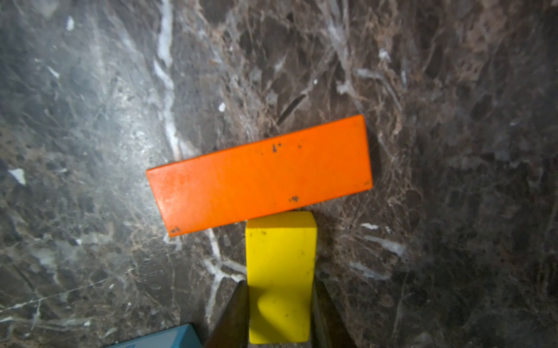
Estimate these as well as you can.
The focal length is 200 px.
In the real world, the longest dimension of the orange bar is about 0.088 meters.
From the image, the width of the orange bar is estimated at 0.028 meters.
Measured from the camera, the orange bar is 0.078 meters away.
